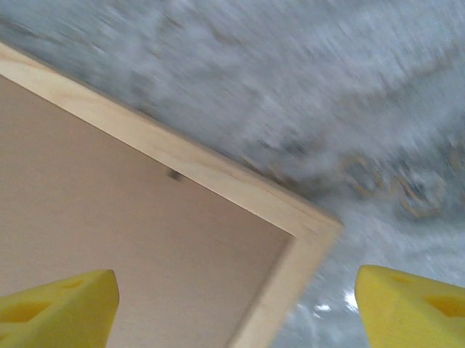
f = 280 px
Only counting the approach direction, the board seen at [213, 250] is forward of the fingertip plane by 4.8 cm.
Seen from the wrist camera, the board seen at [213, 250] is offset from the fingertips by 1.1 cm to the left.
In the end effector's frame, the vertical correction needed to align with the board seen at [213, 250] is 2.8 cm down.
